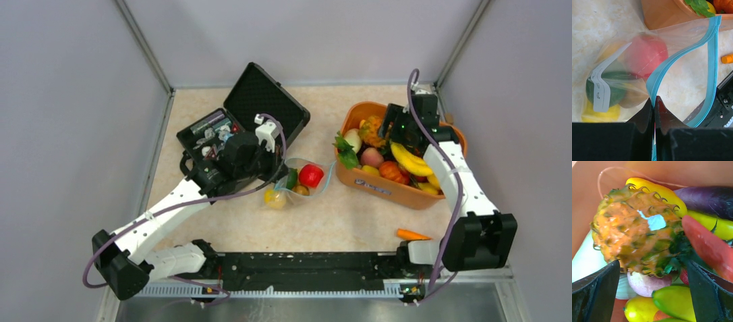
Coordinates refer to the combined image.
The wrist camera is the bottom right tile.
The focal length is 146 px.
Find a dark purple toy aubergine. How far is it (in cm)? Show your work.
Pixel: (719, 201)
Edges: (712, 214), (718, 186)
Size in the image = √((718 - 712)² + (214 - 186)²) = 29 px
Physical size ≈ 4.1 cm
Distance from the camera = focal length · physical size / size in the image = 146 · 4.1 / 29 = 20.6 cm
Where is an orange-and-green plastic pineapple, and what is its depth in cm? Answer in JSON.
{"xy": [629, 235], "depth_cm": 12.4}
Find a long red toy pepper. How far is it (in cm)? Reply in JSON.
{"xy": [719, 258], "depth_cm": 12.2}
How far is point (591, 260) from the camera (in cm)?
19.9
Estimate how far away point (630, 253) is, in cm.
12.9
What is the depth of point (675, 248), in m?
0.138
